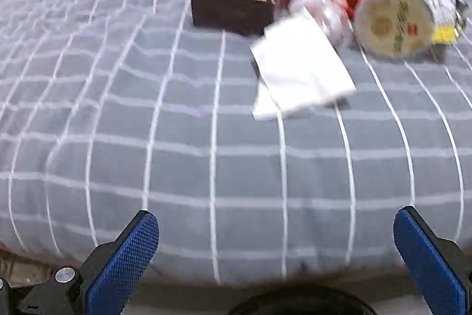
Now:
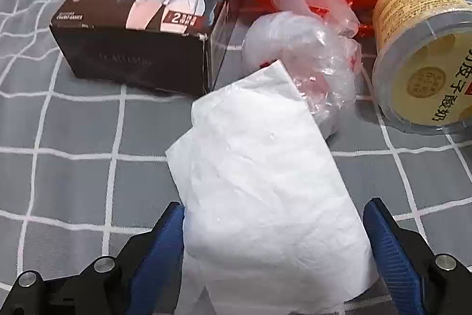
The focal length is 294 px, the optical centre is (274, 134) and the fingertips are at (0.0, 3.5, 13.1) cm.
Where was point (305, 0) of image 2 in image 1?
out of view
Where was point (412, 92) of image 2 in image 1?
[375, 31]
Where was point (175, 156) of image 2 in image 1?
[256, 51]
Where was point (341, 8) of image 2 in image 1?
out of view
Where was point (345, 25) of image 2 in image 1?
[338, 1]
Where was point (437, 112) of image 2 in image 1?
[394, 46]
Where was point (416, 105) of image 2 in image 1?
[379, 40]
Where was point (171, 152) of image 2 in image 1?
[255, 49]
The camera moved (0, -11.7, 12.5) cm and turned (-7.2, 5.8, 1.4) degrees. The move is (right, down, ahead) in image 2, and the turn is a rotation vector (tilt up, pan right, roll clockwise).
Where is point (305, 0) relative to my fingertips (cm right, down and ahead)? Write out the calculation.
In image 1: out of view, so can't triangulate
Depth ≈ 12.8 cm
Right of the camera ≈ 1.5 cm
Down from the camera ≈ -6.3 cm
From the fingertips = (right, down, depth) - fingertips = (1.5, -6.3, 12.8) - (0.0, 3.5, 13.1) = (1.5, -9.8, -0.3) cm
Between the fingers? no
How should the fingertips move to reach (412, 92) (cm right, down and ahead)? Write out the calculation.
In image 1: (375, 31)
Lens distortion: too large to triangulate
Depth ≈ 14.1 cm
Right of the camera ≈ 7.3 cm
Down from the camera ≈ -2.2 cm
From the fingertips = (right, down, depth) - fingertips = (7.3, -2.2, 14.1) - (0.0, 3.5, 13.1) = (7.3, -5.7, 1.0) cm
Between the fingers? no
